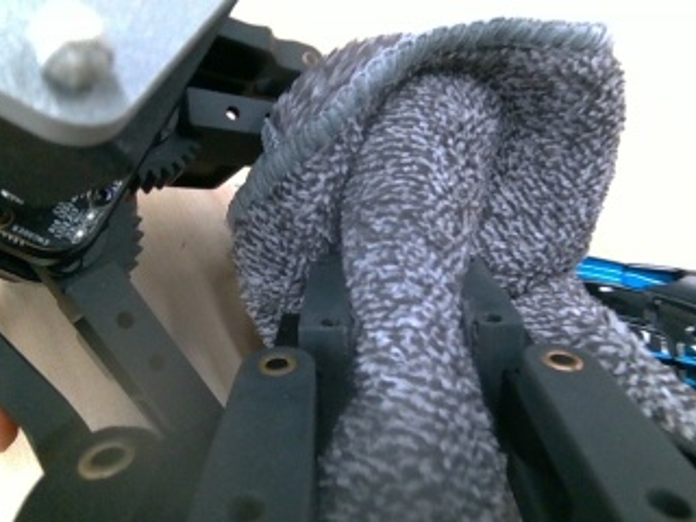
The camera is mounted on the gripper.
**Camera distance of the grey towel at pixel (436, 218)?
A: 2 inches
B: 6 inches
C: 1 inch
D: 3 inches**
D

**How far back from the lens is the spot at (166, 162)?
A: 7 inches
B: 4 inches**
B

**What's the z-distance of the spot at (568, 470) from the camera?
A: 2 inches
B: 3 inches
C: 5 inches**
A

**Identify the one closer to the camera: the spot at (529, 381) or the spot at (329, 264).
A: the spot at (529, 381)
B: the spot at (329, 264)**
A

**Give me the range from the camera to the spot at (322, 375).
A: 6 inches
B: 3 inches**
B

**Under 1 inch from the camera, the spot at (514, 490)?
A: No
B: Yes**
A

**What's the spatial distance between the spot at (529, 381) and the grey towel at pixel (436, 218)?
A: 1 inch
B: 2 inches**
A

